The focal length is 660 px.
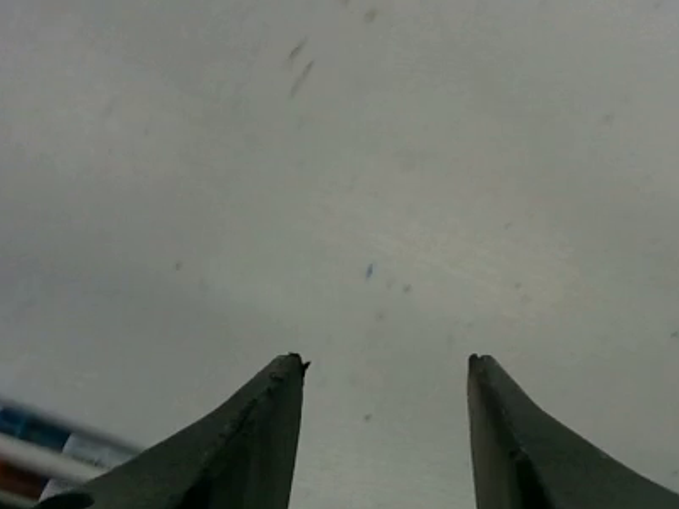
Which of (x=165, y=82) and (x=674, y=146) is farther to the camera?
(x=674, y=146)

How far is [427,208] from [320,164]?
0.050m

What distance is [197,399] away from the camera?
0.912 ft

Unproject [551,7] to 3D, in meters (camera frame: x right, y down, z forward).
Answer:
(0.098, -0.114, 0.295)

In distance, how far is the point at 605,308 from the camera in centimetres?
30.4

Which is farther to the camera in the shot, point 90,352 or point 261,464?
point 90,352

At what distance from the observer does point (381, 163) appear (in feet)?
0.938

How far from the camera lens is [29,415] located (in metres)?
0.268

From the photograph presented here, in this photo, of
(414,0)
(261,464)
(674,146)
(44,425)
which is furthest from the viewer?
(674,146)

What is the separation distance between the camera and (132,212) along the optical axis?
27.2 centimetres

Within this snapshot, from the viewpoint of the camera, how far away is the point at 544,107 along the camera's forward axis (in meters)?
0.296

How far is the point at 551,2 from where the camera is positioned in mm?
295

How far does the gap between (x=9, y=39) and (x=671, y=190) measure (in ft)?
0.960

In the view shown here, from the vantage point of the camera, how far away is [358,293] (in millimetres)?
286

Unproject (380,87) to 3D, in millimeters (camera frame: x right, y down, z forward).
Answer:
(18, -72, 285)

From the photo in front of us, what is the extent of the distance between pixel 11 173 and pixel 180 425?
0.116 metres

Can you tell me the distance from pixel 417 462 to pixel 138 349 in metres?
0.128

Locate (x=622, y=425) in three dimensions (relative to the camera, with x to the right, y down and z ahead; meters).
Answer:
(0.139, 0.084, 0.307)

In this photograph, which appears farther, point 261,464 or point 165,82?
point 165,82

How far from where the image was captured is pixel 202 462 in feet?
0.295

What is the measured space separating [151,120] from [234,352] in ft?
0.322

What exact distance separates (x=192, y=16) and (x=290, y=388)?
199 millimetres

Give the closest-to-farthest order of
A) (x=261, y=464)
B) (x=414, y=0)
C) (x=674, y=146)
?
(x=261, y=464), (x=414, y=0), (x=674, y=146)
